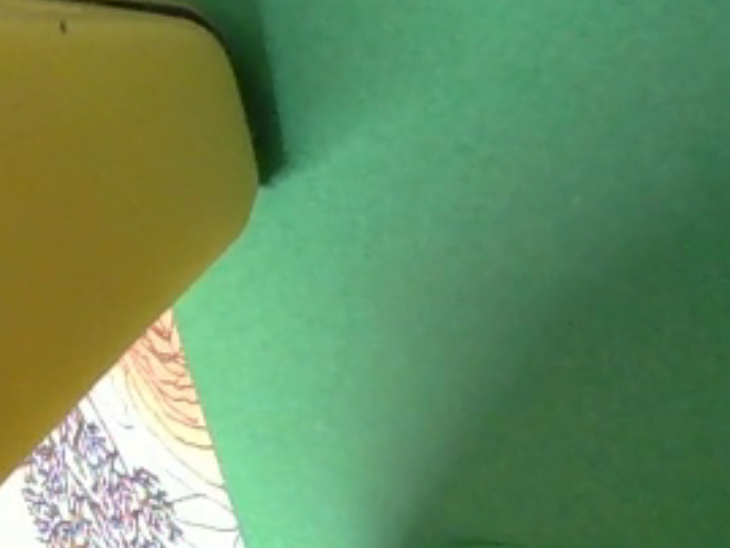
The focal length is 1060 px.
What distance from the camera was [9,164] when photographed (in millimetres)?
62

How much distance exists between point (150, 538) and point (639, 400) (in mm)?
78

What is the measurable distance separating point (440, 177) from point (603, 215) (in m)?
0.01

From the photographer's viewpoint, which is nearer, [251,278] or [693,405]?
[693,405]

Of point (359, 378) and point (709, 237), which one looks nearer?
point (709, 237)

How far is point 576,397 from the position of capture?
0.07m

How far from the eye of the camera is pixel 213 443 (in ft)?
0.34

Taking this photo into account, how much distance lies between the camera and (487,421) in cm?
7.2

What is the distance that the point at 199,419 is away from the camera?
104 mm

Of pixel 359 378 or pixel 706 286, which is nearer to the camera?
pixel 706 286

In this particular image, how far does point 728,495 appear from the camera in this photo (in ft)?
0.19

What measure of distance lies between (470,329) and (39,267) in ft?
0.09

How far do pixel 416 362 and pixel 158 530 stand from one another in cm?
5.7

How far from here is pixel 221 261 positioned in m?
0.09

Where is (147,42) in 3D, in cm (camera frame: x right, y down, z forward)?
(-1.4, -1.5, 6.9)

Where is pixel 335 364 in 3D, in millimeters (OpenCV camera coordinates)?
(-2, 7, 83)

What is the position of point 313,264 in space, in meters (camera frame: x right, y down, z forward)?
(-0.004, -0.001, 0.081)

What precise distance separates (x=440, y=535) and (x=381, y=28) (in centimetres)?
3.8

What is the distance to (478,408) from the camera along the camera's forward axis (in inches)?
2.85

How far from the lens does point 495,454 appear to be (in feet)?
0.24

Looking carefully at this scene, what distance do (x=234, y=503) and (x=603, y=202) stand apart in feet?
0.19
